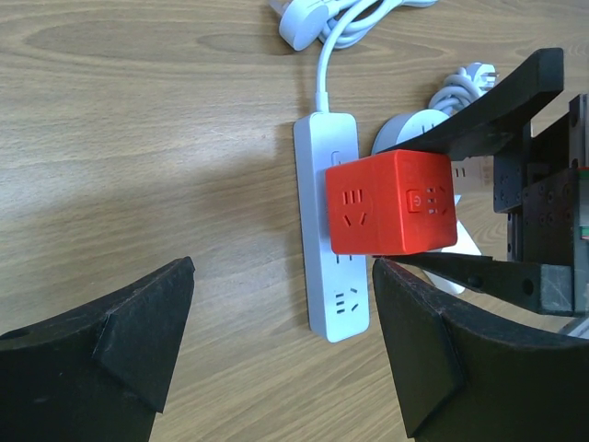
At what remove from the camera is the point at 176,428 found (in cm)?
24.3

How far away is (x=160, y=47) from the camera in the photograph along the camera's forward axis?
0.744 feet

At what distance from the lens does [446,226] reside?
0.736 feet

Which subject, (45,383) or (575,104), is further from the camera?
(575,104)

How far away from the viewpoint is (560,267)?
0.479 feet

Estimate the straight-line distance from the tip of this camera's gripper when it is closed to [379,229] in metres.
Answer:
0.082

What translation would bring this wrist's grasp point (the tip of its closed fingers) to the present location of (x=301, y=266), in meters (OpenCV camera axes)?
(0.009, 0.016, 0.141)

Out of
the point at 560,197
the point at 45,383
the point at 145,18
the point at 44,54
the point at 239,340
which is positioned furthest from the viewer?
the point at 239,340

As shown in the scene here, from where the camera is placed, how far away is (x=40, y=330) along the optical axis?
0.078 meters

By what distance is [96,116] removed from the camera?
21.0cm

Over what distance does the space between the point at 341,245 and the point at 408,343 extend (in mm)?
130

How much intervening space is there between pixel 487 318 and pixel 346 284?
0.197m

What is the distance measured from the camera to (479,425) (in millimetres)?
70

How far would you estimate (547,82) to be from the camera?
15.3cm

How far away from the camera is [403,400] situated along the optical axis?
0.373 ft

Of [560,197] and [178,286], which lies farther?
[560,197]

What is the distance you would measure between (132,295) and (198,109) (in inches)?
6.74

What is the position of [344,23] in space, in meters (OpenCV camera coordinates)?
(0.035, -0.148, 0.261)

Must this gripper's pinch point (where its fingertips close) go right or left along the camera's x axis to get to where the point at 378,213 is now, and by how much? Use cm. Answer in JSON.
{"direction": "right", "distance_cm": 5.3}

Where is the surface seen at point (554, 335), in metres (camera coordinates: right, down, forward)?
(0.051, 0.022, 0.071)

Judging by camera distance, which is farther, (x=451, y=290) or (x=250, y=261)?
(x=451, y=290)

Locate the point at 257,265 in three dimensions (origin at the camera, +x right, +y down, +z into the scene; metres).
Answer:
(-0.030, 0.029, 0.269)

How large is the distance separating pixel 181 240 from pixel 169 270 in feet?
0.380

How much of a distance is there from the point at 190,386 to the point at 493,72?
1.324 ft

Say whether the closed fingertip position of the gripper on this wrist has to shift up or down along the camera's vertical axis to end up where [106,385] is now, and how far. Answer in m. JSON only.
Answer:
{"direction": "down", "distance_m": 0.022}

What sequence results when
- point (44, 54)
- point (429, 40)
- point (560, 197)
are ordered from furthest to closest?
point (429, 40) > point (44, 54) > point (560, 197)

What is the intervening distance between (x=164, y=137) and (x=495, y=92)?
0.192 m
